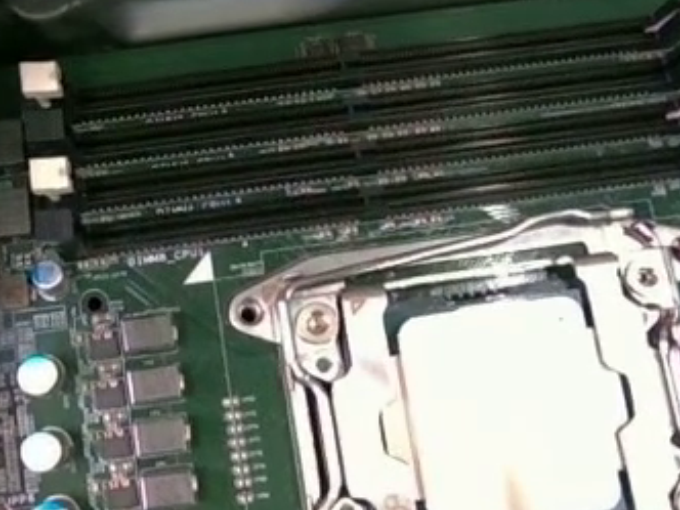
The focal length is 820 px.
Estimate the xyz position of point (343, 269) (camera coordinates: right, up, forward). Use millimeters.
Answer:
(0, -3, 172)

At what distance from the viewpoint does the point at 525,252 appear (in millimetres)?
179

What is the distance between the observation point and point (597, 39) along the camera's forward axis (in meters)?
0.191

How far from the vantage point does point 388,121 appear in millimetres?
181

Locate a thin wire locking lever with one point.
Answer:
(461, 250)

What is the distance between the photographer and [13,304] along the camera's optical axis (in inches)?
6.33

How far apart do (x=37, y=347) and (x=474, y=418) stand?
8.9cm

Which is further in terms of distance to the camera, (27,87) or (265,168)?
(265,168)

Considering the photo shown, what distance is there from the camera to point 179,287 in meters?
0.168

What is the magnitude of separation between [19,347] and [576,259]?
0.117 m

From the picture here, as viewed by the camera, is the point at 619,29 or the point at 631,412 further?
the point at 619,29

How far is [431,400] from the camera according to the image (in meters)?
0.164

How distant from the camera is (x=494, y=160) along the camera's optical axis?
18.4 cm

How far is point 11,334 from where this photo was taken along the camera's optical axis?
160 mm

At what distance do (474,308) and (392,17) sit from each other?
6.9 cm

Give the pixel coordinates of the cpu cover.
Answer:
(349, 392)

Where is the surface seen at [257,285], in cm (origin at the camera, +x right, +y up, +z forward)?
(-1.8, -0.6, 17.0)

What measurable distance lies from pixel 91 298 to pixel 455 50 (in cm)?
9.7
